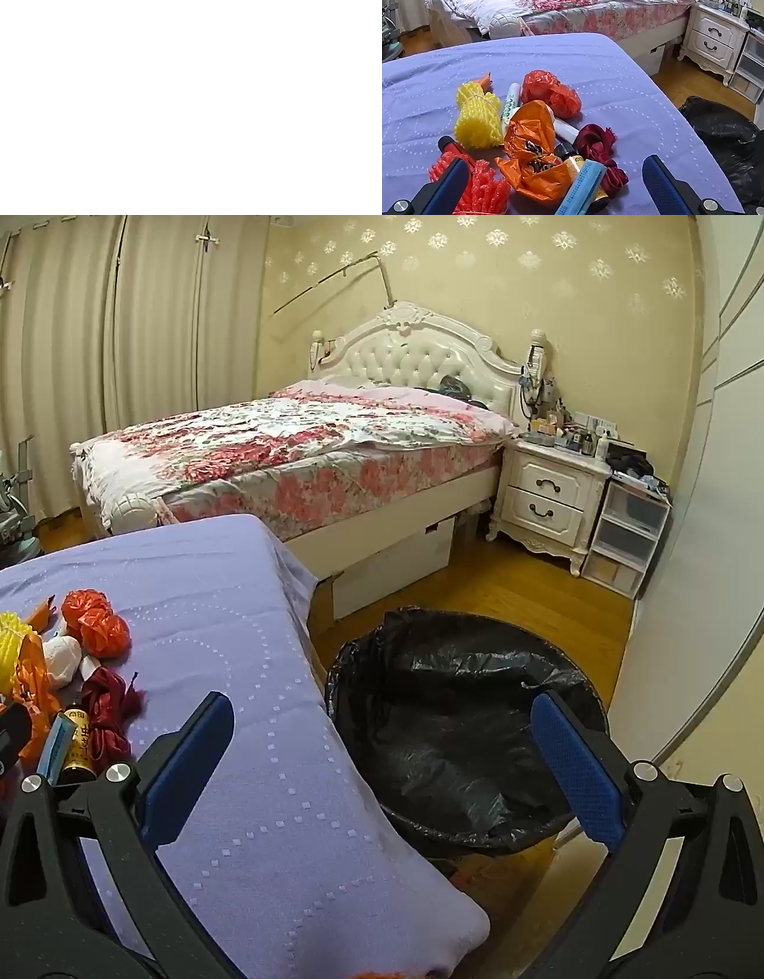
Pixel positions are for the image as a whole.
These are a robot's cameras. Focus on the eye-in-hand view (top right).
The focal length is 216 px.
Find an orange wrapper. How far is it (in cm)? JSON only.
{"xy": [532, 156], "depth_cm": 16.9}
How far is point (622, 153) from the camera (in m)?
0.213
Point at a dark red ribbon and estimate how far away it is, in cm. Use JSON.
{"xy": [601, 152], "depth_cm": 19.4}
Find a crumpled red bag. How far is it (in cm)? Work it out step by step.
Pixel: (550, 93)
Edge pixels: (523, 82), (581, 106)
Apparent span = √((581 − 523)² + (106 − 82)²) = 63 px
Physical span ≈ 7.2 cm
Distance = focal length × physical span ÷ apparent span = 216 × 7.2 ÷ 63 = 24.7 cm
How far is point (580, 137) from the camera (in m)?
0.201
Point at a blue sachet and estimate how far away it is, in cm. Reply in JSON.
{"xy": [573, 208], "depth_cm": 14.5}
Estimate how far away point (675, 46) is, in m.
1.648
